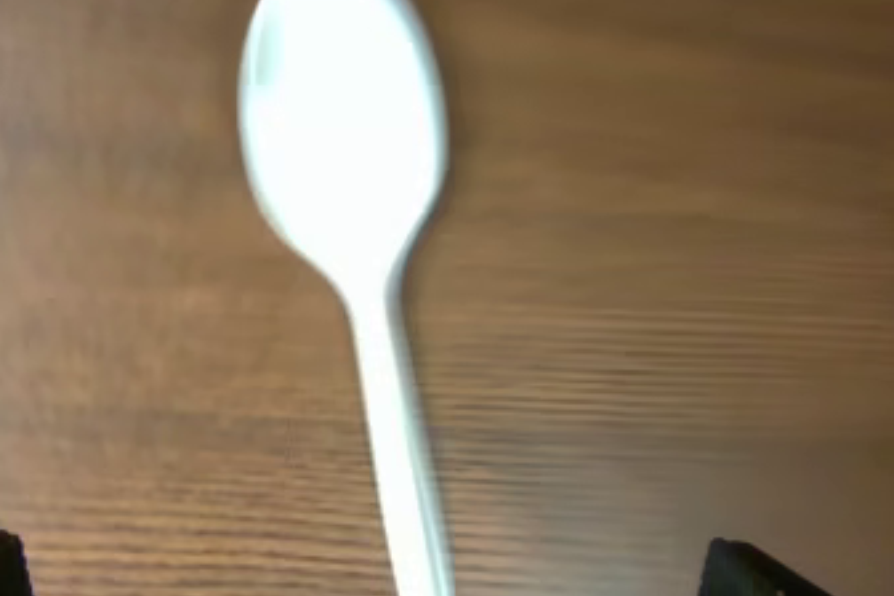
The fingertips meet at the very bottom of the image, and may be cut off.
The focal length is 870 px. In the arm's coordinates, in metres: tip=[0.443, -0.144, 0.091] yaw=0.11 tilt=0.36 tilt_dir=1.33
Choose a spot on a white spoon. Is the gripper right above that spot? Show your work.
White spoon: pixel (344, 121)
Spot straight below the gripper: (308, 384)
Gap right in the image: about 0.007 m
Gap up in the image: about 0.057 m
Image right, in the arm's axes = (cos(yaw), sin(yaw)) = (cos(0.11), sin(0.11)) = (0.994, 0.110)
Image up, in the arm's axes = (-sin(yaw), cos(yaw)) = (-0.110, 0.994)
Move = gap right * image right + gap up * image up = 0.007 * (0.994, 0.110) + 0.057 * (-0.110, 0.994) = (0.001, 0.057) m
New position = tip + move = (0.443, -0.144) + (0.001, 0.057) = (0.444, -0.087) m
Length of the move = sqrt(0.001^2 + 0.057^2) = 0.057 m
Lined up (within 0.02 m)? 0.057 >= 0.02, so no
